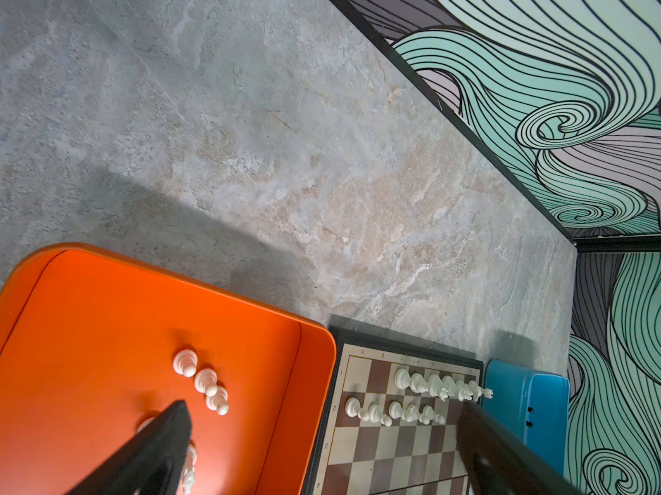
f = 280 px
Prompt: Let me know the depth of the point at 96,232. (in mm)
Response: About 175 millimetres from the camera.

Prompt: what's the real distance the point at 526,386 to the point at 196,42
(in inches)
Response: I'd say 21.5 inches.

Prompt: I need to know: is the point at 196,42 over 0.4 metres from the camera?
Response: no

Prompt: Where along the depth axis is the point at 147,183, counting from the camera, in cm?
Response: 19.3 centimetres, roughly.

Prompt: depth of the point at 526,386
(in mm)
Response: Approximately 407 millimetres.

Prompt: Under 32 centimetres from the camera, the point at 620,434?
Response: no

